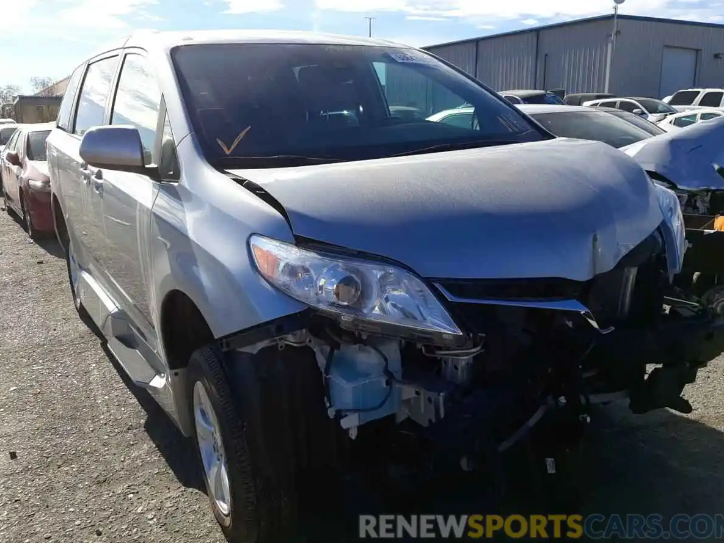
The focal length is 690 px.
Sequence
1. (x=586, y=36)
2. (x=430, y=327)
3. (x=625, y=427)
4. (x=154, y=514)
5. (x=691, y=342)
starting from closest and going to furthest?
(x=430, y=327), (x=691, y=342), (x=154, y=514), (x=625, y=427), (x=586, y=36)

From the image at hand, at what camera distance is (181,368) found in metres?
2.87

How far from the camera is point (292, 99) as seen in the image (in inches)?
120

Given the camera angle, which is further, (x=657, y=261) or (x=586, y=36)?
(x=586, y=36)

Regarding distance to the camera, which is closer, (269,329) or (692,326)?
(269,329)

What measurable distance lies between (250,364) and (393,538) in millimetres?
1023

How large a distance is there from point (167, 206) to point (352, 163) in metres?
0.75

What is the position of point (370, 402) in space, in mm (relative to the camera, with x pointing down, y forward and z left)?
(405, 2137, -26)

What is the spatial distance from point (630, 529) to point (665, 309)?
2.98ft

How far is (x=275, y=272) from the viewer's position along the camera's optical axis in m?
2.11

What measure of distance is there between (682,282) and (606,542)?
2617 mm

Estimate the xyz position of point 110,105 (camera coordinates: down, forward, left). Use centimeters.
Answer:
(-95, 396, 143)

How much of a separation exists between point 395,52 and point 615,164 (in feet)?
4.98

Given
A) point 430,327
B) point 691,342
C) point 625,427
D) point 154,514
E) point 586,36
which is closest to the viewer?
point 430,327

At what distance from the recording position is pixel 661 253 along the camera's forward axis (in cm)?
266

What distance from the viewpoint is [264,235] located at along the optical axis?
216cm

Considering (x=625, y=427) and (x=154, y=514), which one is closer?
(x=154, y=514)

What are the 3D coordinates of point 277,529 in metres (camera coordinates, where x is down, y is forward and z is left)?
(0.87, 2.34, 0.29)

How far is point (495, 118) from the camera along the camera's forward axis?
3425mm

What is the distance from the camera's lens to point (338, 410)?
2.15 m

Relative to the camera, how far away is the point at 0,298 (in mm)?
6563

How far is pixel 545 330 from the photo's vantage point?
7.24 ft

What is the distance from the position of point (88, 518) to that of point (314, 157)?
1773 mm
